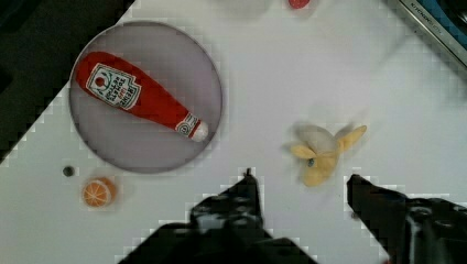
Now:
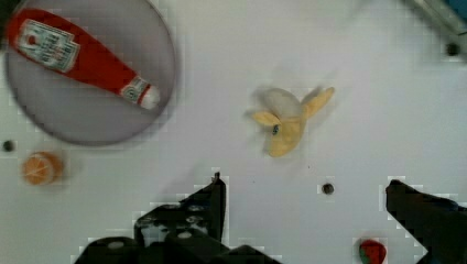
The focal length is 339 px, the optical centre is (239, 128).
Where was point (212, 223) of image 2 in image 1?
on the gripper
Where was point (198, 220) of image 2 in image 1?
on the gripper
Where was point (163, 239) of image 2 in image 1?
on the gripper
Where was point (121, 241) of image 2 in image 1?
on the gripper
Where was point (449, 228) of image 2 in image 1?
on the gripper
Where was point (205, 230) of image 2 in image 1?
on the gripper
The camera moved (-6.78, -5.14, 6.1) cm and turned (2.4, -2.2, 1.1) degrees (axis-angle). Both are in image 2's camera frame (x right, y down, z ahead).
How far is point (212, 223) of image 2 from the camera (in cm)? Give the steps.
Same point in image 1: it moves with the camera, so can't triangulate
Estimated depth ≈ 11.3 cm
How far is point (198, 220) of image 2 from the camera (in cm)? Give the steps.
Same point in image 1: it moves with the camera, so can't triangulate
Estimated depth ≈ 11.2 cm
